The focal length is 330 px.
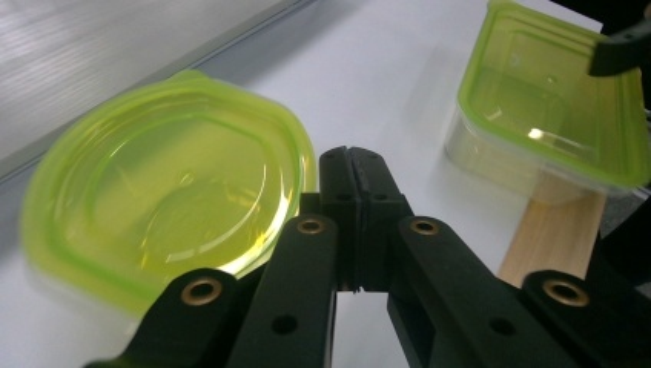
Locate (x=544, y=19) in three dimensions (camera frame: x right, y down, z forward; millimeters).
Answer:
(164, -125, 249)

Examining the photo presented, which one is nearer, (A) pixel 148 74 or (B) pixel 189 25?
(A) pixel 148 74

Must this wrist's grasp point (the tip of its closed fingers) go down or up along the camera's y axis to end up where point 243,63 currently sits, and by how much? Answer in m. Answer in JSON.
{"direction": "up", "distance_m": 0.090}

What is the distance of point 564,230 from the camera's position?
0.235 metres

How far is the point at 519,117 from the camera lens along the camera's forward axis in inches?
10.42

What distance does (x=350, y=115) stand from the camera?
24.7 cm

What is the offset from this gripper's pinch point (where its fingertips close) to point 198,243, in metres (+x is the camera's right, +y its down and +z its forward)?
(-0.065, 0.032, 0.050)

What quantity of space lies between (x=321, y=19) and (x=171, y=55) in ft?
0.464

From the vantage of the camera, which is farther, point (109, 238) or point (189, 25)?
point (189, 25)

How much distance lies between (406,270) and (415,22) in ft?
1.044

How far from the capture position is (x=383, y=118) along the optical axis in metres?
0.250

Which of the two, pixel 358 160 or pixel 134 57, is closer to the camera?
pixel 358 160

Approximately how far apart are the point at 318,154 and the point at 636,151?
185mm

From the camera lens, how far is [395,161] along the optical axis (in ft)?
0.755

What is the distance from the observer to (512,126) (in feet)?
0.850

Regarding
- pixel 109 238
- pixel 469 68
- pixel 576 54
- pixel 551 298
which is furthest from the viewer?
pixel 576 54

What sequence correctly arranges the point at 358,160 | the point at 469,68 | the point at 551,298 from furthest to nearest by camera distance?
the point at 469,68, the point at 358,160, the point at 551,298

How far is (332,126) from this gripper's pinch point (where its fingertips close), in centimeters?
13.6

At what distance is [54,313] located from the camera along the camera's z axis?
0.156 meters

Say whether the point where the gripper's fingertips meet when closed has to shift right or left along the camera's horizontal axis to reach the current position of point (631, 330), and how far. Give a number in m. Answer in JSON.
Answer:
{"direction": "right", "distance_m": 0.044}

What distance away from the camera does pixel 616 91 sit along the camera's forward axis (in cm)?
22.8

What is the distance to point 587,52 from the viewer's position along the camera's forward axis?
0.248 meters

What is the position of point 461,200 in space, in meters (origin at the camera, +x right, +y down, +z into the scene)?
(0.090, 0.011, 0.221)

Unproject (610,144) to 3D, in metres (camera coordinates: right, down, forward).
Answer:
(0.178, -0.025, 0.207)

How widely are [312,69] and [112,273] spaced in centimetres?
20.0

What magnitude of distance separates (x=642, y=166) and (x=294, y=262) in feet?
0.701

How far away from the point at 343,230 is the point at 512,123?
23.3cm
